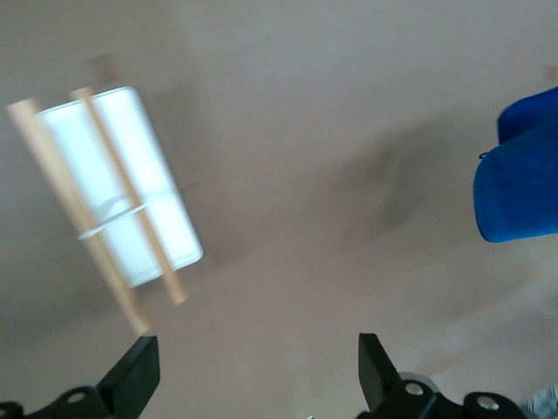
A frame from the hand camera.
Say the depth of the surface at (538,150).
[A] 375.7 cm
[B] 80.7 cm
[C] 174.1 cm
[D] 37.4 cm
[D] 37.4 cm
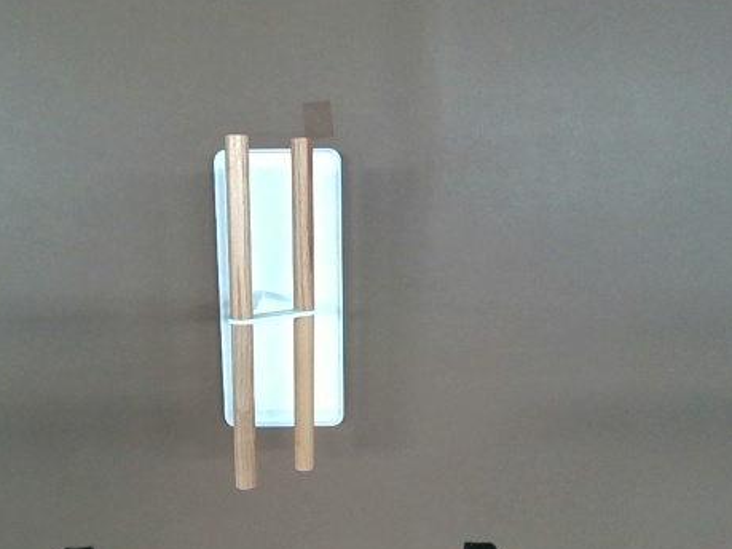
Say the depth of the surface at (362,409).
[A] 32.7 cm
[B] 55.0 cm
[B] 55.0 cm
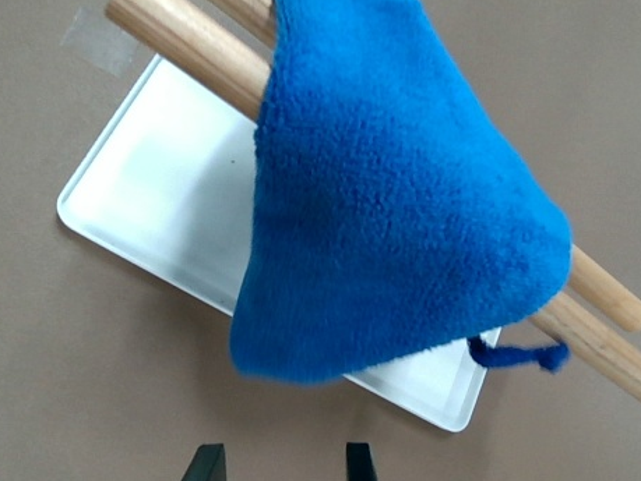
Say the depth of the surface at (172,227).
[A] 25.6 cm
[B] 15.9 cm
[A] 25.6 cm
